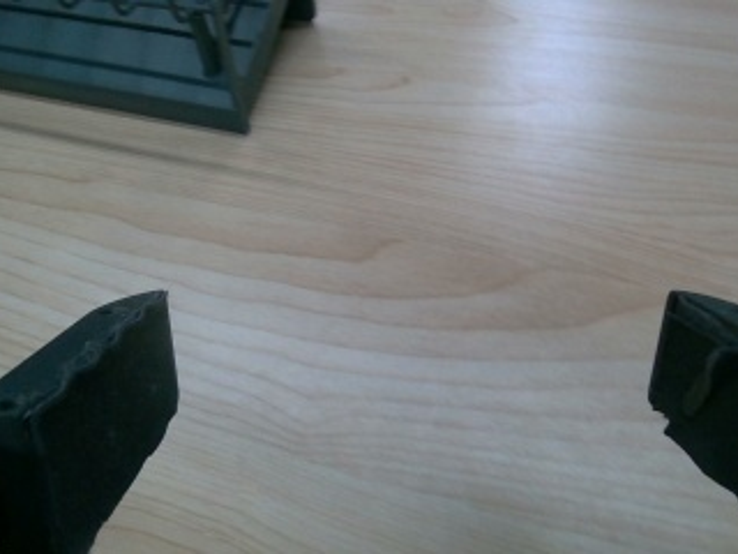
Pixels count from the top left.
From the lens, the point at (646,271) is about 18.0 centimetres away.
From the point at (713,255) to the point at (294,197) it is 16.1 centimetres.
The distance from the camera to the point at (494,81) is 23.8 centimetres.
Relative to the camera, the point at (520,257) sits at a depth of 18.5 centimetres.
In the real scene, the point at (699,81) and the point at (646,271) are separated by 11.7 centimetres, point to point.
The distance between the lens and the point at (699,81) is 23.3 centimetres.
